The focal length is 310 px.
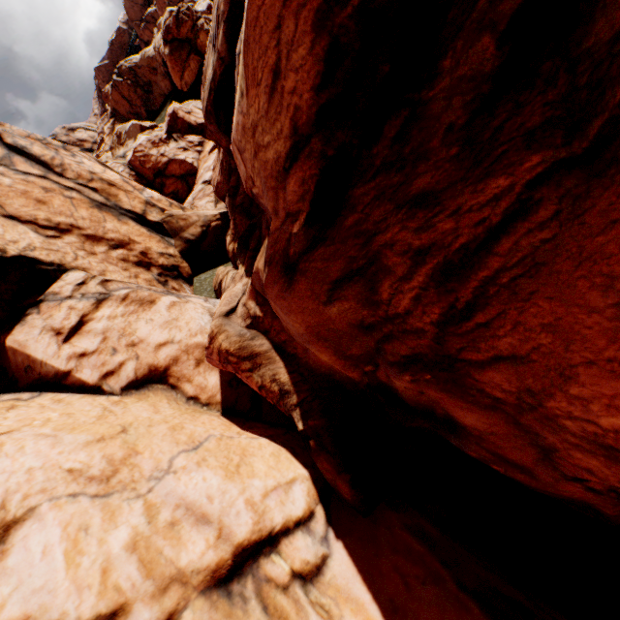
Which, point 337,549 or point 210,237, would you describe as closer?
point 337,549

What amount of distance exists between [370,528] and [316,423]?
2.28 metres

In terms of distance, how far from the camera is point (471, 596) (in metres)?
4.70

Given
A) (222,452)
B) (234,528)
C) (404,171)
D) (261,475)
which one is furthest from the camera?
(222,452)

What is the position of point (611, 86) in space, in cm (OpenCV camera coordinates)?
(257, -190, 264)

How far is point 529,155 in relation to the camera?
3.19m

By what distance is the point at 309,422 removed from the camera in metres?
6.37

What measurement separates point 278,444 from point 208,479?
71.3 inches

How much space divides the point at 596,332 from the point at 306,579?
6148 mm

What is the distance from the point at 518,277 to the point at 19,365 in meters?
14.4

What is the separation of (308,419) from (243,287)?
507 cm

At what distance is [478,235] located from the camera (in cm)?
349

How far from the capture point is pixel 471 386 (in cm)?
396

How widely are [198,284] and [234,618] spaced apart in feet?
53.5

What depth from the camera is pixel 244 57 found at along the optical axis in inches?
180

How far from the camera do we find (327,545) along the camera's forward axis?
20.1 feet

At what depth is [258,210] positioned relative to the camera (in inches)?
508

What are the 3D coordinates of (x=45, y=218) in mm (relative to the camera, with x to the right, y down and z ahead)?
(-12079, -4174, 14133)

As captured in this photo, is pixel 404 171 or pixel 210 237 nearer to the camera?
pixel 404 171

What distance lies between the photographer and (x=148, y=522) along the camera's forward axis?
5.99m

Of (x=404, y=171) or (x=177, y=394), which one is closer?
(x=404, y=171)

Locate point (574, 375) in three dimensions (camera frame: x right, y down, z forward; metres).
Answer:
(2.50, 0.62, 2.93)

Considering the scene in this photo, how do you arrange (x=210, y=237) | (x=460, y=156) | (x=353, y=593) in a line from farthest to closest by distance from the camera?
(x=210, y=237) > (x=353, y=593) > (x=460, y=156)
